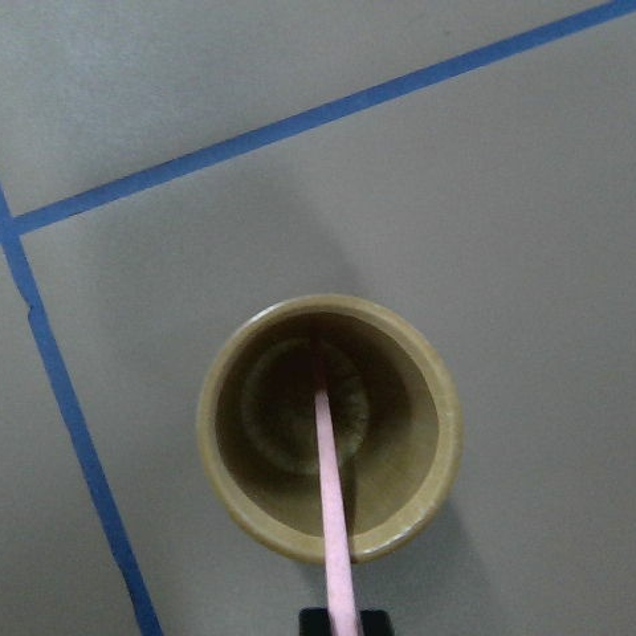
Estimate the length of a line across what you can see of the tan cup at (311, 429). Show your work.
Real size: about 8.6 cm
Edges: (199, 436), (461, 421)
Apparent size = sqrt((461 - 199)^2 + (436 - 421)^2) = 262 px
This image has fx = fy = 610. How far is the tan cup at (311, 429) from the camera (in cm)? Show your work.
Depth = focal length * real size / apparent size = 610 * 8.6 / 262 = 20.0 cm
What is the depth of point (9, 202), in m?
0.312
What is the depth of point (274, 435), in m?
0.273
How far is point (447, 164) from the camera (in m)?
0.328
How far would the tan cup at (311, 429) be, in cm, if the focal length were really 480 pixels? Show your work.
Depth = focal length * real size / apparent size = 480 * 8.6 / 262 = 15.8 cm
